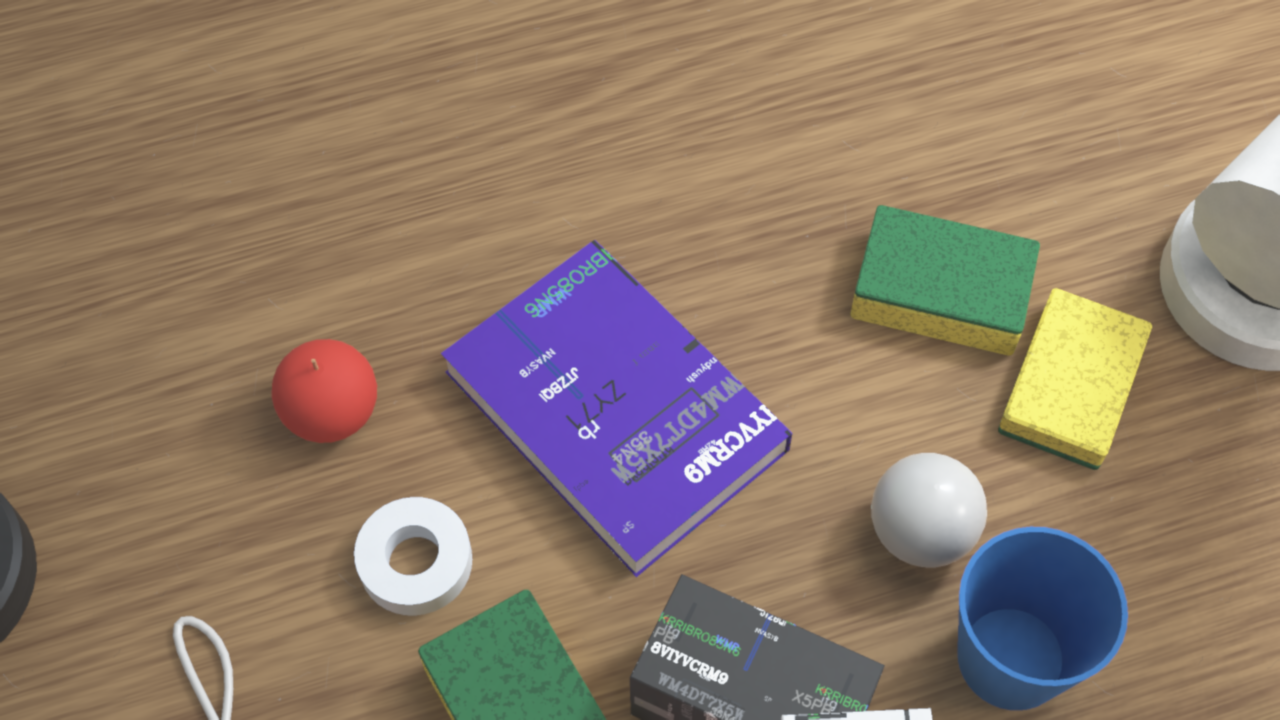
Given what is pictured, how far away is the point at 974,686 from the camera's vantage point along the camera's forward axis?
0.971 metres

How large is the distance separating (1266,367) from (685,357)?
0.365m

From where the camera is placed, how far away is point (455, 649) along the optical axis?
960 millimetres

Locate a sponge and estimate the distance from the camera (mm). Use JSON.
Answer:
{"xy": [1075, 379], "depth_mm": 1049}

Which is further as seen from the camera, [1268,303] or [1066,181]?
[1066,181]

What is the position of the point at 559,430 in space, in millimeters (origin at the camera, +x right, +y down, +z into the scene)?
(-49, 43, 1034)

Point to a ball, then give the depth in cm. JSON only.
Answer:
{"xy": [929, 510], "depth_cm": 96.7}

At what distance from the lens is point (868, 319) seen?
1092 mm

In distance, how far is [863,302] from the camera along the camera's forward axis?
107.5 cm

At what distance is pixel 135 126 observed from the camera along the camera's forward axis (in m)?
1.172

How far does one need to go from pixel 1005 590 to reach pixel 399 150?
49.7 cm

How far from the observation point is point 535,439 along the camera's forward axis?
1031 millimetres

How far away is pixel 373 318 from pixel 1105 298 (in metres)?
0.472

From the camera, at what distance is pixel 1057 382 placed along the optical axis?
3.439ft

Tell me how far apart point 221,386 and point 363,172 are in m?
0.179

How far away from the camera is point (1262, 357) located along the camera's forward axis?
1.062 meters

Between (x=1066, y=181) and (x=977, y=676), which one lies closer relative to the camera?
(x=977, y=676)

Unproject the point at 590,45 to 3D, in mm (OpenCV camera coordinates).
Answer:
(-35, -221, 1203)

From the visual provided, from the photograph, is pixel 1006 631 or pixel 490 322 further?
pixel 490 322
